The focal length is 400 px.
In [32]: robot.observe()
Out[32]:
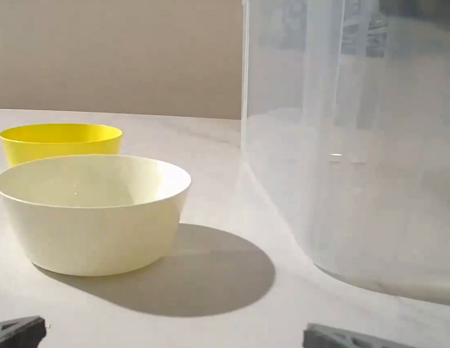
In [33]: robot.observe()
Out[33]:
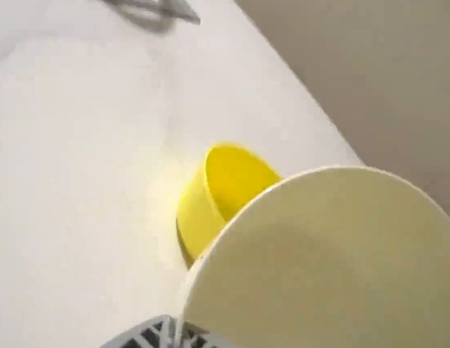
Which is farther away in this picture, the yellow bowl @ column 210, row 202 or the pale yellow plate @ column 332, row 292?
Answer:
the yellow bowl
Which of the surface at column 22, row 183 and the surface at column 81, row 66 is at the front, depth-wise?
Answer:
the surface at column 22, row 183
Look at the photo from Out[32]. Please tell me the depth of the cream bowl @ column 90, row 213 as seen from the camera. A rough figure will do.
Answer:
18 cm
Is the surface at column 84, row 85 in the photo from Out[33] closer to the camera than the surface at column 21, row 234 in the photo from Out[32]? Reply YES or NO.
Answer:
NO
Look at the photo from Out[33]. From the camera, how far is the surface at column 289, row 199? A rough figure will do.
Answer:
16 cm
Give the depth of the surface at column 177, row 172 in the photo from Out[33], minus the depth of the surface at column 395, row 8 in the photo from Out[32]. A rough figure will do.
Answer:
13 cm
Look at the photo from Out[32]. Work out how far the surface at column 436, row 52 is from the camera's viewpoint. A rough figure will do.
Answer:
20 cm
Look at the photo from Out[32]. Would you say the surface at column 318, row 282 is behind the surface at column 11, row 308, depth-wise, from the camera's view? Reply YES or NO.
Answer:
YES
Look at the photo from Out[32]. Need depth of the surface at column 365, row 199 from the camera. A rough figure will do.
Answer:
22 cm
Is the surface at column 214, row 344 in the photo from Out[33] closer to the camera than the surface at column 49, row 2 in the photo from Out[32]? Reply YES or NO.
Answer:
YES
